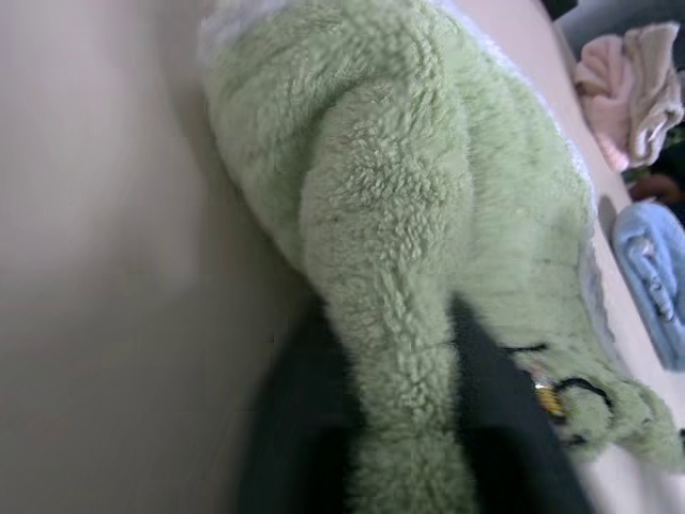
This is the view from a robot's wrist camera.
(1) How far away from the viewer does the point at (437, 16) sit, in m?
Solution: About 0.073 m from the camera.
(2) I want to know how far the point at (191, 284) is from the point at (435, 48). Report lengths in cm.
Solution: It's about 6.0 cm.
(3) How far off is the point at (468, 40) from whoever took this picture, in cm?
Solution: Close to 8.0 cm.
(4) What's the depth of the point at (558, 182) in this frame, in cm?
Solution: About 12.9 cm.
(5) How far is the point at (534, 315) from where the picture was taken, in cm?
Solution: I'd estimate 11.4 cm.
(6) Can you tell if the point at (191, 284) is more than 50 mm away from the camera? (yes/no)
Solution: yes
